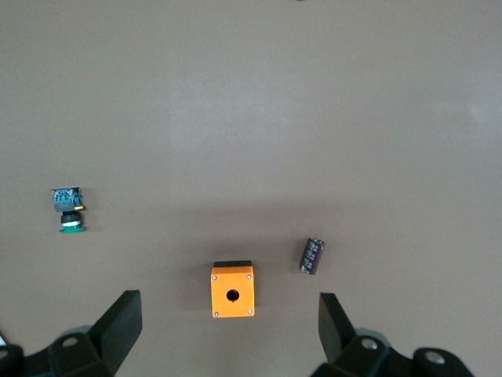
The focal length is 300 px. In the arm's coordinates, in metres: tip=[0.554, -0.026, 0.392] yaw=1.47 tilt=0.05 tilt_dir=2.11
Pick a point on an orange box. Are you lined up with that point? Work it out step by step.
Orange box: at (232, 291)
Spot straight below the gripper: (237, 203)
Offset right in the picture ≈ -0.011 m
Offset up in the picture ≈ -0.151 m
Picture right, in the arm's axes = (cos(yaw), sin(yaw)) = (cos(1.47), sin(1.47)) = (0.101, 0.995)
Picture up, in the arm's axes = (-sin(yaw), cos(yaw)) = (-0.995, 0.101)
Move = offset right × picture right + offset up × picture up = -0.011 × (0.101, 0.995) + (-0.151) × (-0.995, 0.101) = (0.149, -0.026) m
New position = tip + move = (0.554, -0.026) + (0.149, -0.026) = (0.703, -0.052) m
Length of the move = √(0.149² + (-0.026)²) = 0.151 m
Lined up (within 0.02 m)? 0.151 ≥ 0.02, so no
